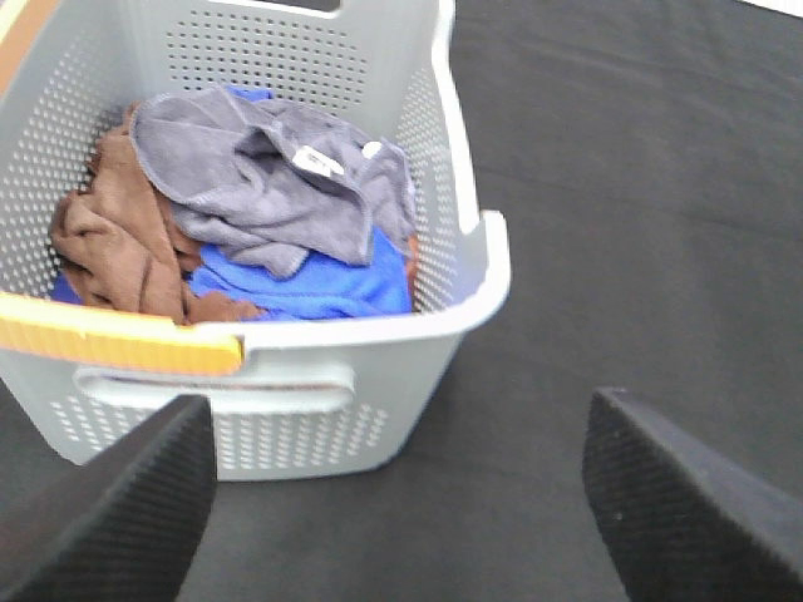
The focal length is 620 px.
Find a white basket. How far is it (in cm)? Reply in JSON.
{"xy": [324, 398], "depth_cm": 29.9}
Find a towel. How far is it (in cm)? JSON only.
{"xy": [274, 181], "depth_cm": 43.6}
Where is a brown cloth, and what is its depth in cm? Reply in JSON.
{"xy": [123, 250], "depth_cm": 39.7}
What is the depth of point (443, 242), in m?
0.40
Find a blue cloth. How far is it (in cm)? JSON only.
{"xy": [330, 289], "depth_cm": 41.9}
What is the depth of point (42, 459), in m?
0.38
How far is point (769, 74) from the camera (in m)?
0.89
